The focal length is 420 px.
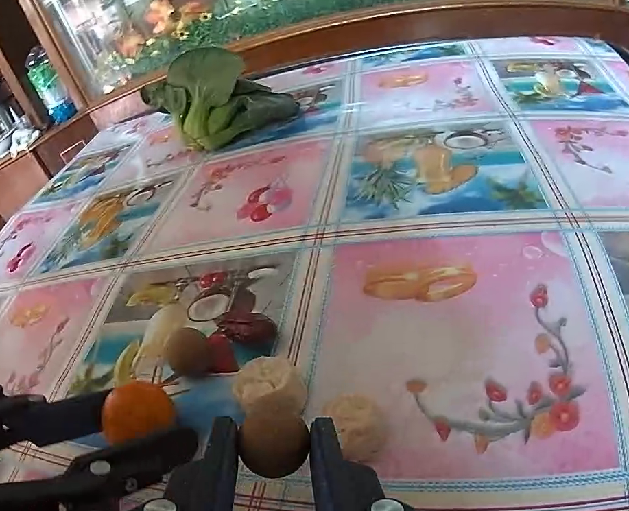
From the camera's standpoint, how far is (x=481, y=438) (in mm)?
126

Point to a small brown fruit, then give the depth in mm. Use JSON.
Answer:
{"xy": [273, 444], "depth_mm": 102}

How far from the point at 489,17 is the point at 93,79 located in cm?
125.6

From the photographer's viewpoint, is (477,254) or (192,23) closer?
(477,254)

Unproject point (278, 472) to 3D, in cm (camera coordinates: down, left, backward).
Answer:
(5.8, 0.9, -10.3)

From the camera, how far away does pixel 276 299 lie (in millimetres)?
205

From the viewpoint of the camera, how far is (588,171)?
8.82 inches

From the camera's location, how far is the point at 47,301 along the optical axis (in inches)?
10.81

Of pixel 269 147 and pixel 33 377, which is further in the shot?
pixel 269 147

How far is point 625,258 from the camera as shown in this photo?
16.6 centimetres

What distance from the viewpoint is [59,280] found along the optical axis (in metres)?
0.29

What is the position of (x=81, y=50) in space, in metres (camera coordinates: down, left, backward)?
(-0.747, 0.767, -1.182)

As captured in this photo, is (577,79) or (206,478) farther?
(577,79)

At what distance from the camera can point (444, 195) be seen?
238 millimetres

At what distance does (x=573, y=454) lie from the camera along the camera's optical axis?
11.1cm

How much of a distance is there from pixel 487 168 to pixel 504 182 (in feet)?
0.06

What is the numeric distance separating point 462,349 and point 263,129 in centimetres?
30.7

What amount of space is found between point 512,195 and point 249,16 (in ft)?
3.77
